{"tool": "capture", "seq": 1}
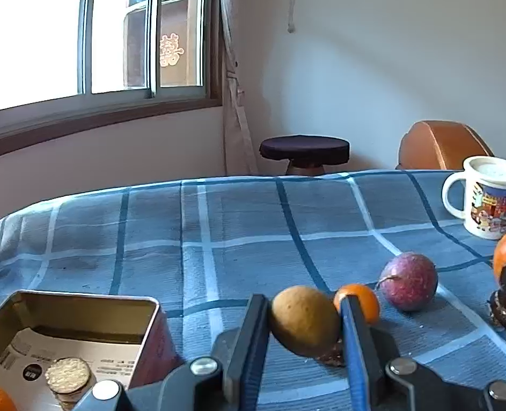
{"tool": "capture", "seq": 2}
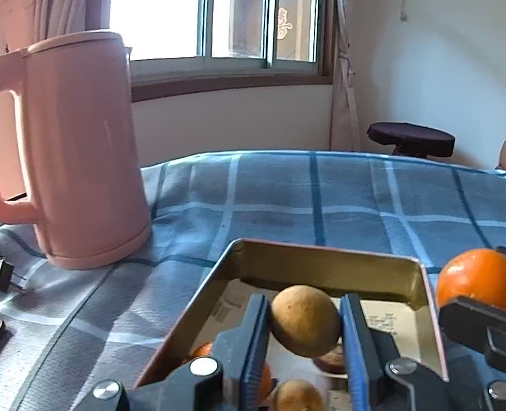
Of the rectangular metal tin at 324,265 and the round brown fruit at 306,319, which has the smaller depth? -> The round brown fruit is nearer the lens.
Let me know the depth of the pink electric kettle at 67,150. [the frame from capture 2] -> Close to 273 mm.
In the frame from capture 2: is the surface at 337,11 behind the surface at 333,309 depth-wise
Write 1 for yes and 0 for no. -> 1
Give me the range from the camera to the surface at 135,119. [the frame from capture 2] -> Somewhere near 1111 mm.
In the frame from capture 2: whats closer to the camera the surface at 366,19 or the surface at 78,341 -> Closer: the surface at 78,341
